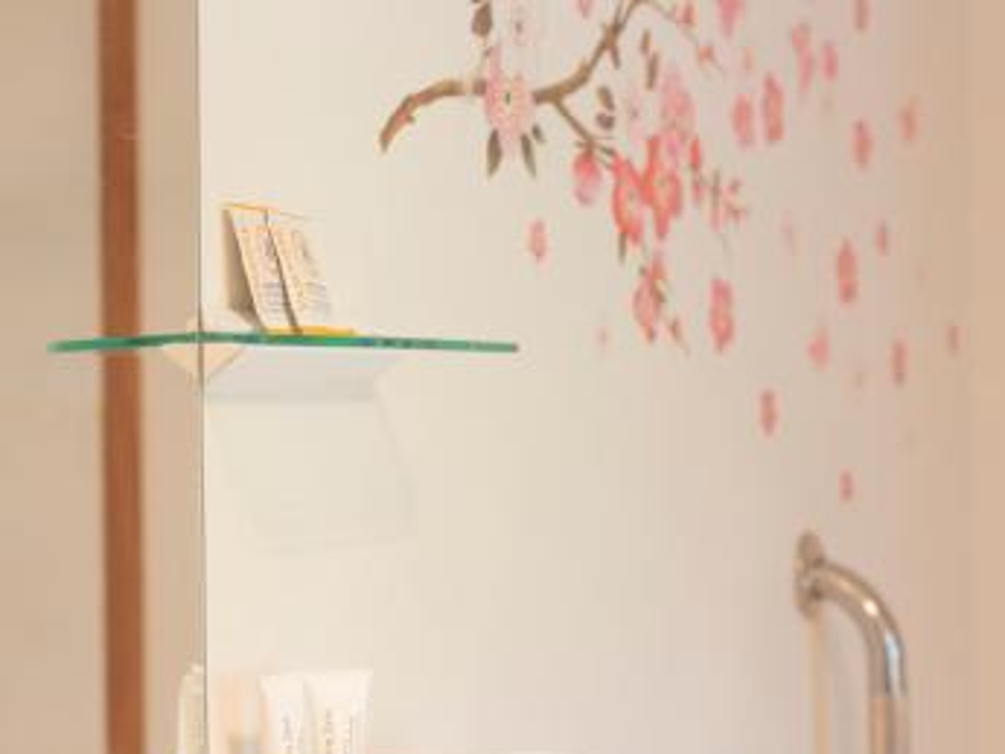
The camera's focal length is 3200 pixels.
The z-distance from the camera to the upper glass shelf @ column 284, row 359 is 1.76 meters.
